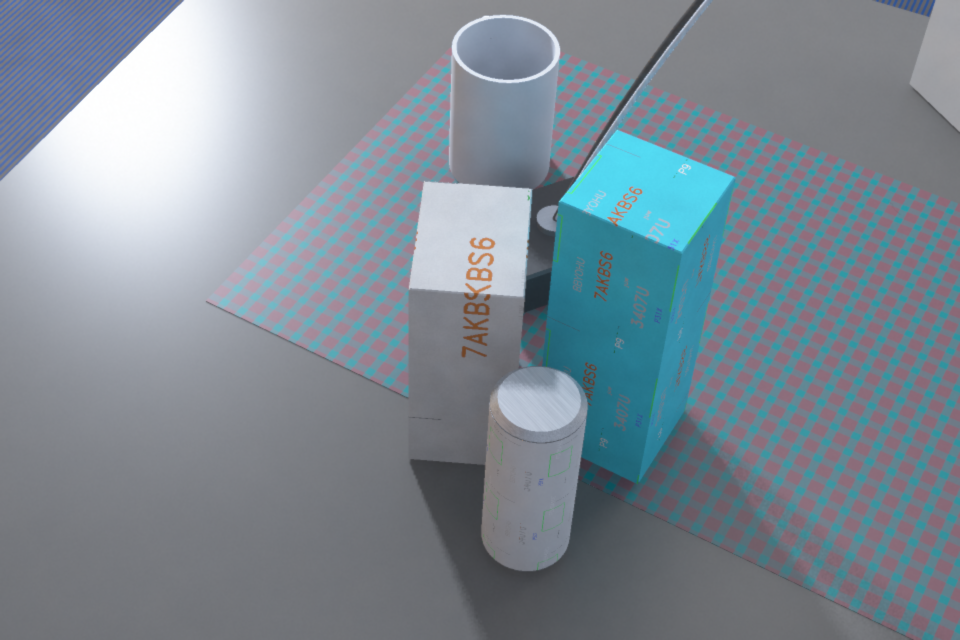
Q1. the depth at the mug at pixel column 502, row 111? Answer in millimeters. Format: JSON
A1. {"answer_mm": 1058}

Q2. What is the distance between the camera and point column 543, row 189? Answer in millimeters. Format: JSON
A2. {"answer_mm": 1073}

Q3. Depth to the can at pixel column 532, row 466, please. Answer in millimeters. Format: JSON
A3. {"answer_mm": 823}

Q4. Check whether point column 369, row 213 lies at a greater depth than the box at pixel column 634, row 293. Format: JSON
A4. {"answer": true}

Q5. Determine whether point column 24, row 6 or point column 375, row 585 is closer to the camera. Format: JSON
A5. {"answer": "point column 375, row 585"}

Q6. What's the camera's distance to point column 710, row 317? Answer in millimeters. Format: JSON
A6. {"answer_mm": 1047}

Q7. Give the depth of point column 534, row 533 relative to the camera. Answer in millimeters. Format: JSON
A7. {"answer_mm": 871}

